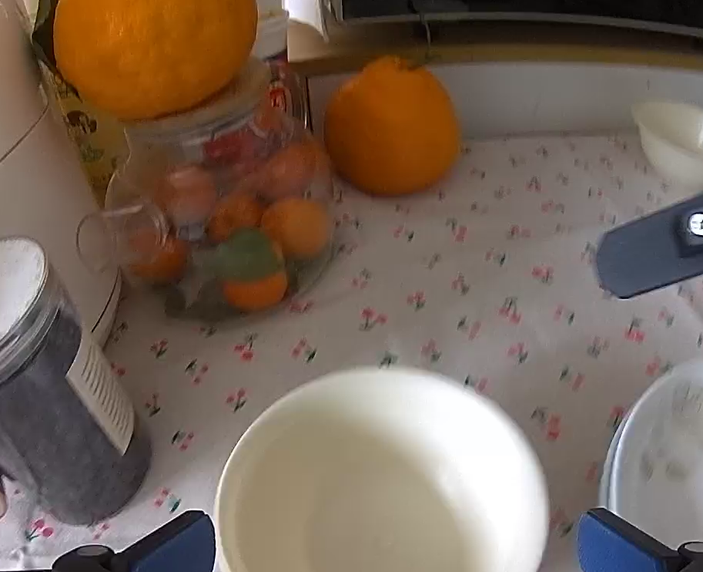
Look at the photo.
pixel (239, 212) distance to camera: 31.1cm
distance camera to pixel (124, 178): 30.0cm
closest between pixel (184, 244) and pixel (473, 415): Pixel (473, 415)
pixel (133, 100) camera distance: 23.6cm
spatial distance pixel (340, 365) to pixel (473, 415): 11.3cm
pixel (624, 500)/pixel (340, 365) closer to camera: Pixel (624, 500)
